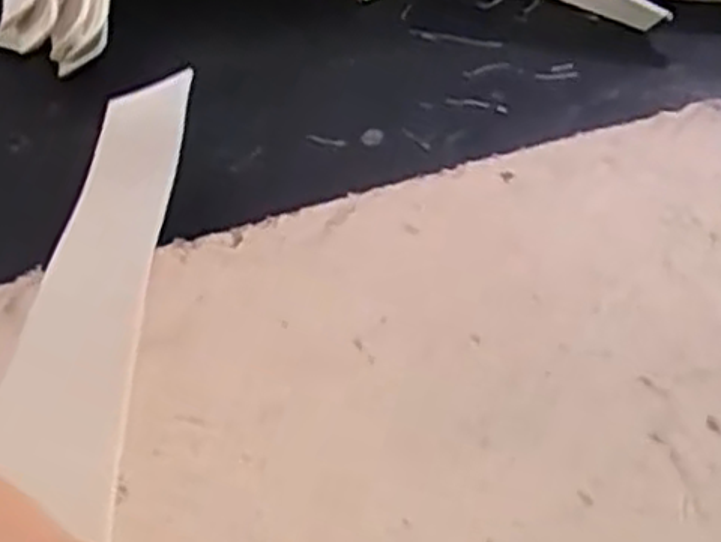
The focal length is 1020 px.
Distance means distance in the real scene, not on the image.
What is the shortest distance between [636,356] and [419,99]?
15.6cm

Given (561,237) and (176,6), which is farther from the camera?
(176,6)

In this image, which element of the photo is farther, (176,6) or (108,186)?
(176,6)

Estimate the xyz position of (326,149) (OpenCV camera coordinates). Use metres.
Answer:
(-0.012, -0.044, 0.367)

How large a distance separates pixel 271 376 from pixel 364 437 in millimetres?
34

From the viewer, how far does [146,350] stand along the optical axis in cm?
28.3

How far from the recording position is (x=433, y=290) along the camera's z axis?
0.275 meters

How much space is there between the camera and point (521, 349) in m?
0.260

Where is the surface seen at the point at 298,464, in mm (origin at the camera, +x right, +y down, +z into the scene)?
(-15, 46, 247)

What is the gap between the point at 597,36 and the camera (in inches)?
15.00

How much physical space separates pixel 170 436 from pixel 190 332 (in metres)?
0.035

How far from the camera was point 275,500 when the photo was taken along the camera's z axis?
0.241 m

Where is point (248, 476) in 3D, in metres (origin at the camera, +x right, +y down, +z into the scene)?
(-0.026, 0.049, 0.247)

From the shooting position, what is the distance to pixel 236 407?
0.263m

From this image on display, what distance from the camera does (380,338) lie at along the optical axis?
26.8 centimetres

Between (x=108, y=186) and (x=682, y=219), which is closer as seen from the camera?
(x=682, y=219)

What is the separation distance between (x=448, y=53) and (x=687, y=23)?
91 millimetres

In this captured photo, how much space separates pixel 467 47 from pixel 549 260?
145mm

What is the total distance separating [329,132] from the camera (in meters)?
0.372

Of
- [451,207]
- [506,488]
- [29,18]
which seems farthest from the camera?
[29,18]

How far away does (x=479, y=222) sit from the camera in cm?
29.2

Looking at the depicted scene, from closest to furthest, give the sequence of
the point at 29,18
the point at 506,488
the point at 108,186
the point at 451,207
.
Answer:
the point at 506,488, the point at 451,207, the point at 108,186, the point at 29,18

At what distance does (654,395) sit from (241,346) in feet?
0.358
